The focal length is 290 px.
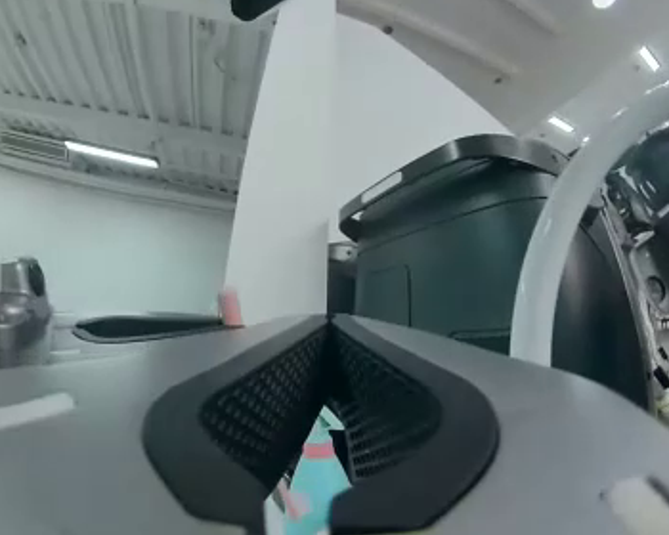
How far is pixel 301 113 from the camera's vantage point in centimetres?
76.0

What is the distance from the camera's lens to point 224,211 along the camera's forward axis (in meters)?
4.28

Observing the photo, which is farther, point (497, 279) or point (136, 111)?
point (136, 111)

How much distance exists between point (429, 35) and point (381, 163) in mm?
4718

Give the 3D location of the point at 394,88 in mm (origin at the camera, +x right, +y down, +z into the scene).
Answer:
(552, -1553, 2184)

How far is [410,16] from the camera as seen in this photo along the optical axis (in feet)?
13.15

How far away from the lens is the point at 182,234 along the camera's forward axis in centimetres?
409.3

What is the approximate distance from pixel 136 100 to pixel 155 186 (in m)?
1.73

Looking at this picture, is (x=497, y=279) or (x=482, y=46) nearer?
(x=497, y=279)

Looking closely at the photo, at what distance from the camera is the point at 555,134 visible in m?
5.99

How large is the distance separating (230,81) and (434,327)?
8.325 ft

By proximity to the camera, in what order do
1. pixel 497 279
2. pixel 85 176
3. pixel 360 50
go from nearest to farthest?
1. pixel 497 279
2. pixel 360 50
3. pixel 85 176

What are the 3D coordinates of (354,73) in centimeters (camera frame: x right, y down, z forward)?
(17.5, -159.8, 203.0)

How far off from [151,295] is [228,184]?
196.9cm

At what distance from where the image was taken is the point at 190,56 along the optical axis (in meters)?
1.75

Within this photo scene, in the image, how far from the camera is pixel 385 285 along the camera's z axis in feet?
2.01

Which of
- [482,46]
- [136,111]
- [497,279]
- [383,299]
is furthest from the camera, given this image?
[482,46]

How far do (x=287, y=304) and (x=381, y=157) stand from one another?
1.59 m

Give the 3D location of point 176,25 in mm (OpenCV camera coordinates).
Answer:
(-1191, -1675, 1444)

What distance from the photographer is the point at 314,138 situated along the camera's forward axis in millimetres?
763

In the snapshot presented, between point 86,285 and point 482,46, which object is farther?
point 482,46

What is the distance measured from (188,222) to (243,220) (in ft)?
13.30

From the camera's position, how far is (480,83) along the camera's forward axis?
564.9 cm
